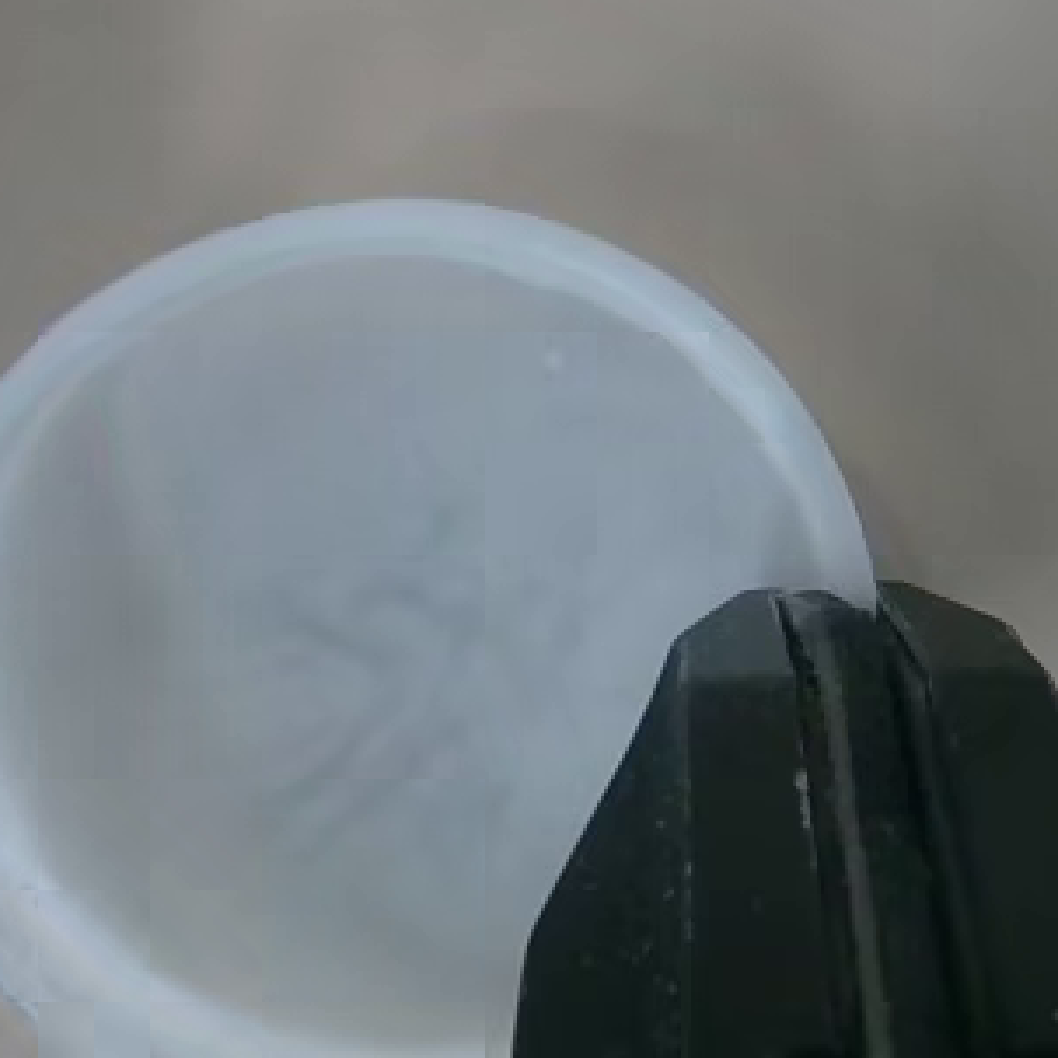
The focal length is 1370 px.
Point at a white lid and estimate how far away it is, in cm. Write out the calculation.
Location: (309, 567)
Edge pixels: (47, 1036), (606, 247)
Span in the image = √((606 - 47)² + (1036 - 247)²) = 967 px
Real span ≈ 7.3 cm
Distance = focal length · real span / span in the image = 1370 · 7.3 / 967 = 10.3 cm
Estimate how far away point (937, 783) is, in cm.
6.7
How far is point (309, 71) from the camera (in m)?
0.097
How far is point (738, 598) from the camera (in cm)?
9.7
